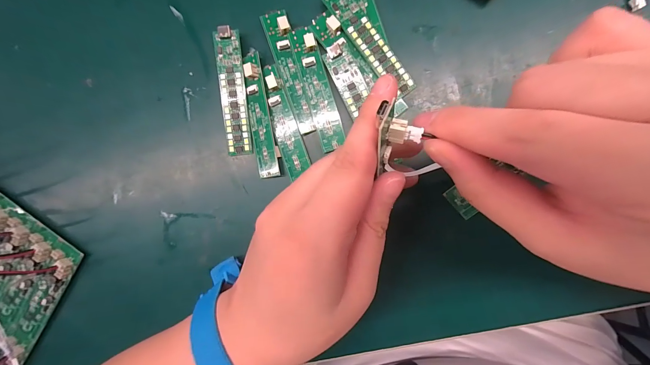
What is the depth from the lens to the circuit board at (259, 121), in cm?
19.7
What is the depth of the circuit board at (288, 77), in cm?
19.5
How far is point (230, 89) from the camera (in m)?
0.20
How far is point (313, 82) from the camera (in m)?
0.19
